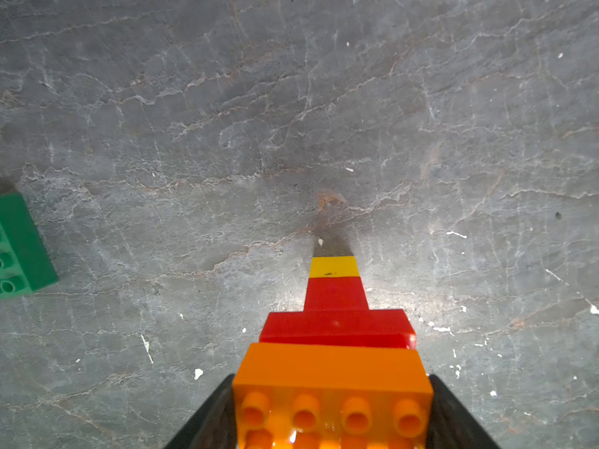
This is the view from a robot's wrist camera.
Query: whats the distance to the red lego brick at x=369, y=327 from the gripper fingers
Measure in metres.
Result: about 0.026 m
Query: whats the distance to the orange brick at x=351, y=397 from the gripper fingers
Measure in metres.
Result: about 0.016 m
